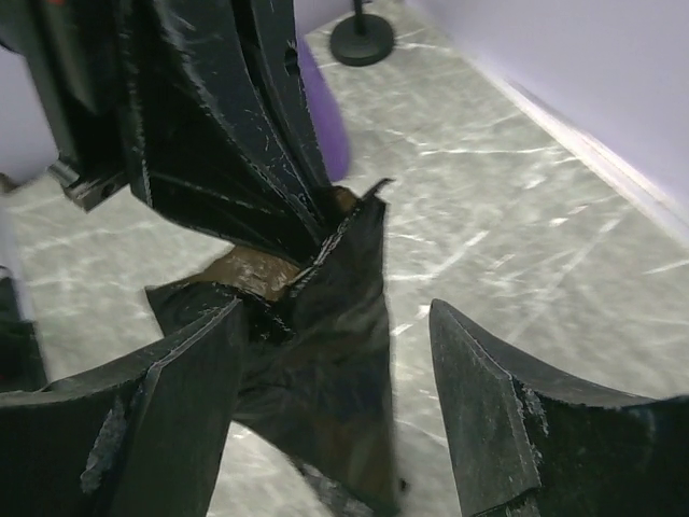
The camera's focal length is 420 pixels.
How far does the camera sit from the spot at pixel [656, 279] in centimetres? A rough figure will do. Just the number.
47
Please report the distance between the lens and the spot at pixel [311, 131]. Measure in centimetres. A rough figure will do. Just the number.
14
When you look at this picture and think about how far things are from the camera, which would you say is nearer, the spot at pixel [187, 331] or the spot at pixel [412, 74]?
spot at pixel [187, 331]
Let me check the distance from the spot at pixel [656, 279] to the spot at pixel [412, 74]. Measure in centimetres. A rough figure will do. Just the number.
43
Does the gap between the lens and the spot at pixel [671, 163] exceed 20 centimetres? Reply YES or NO.
YES
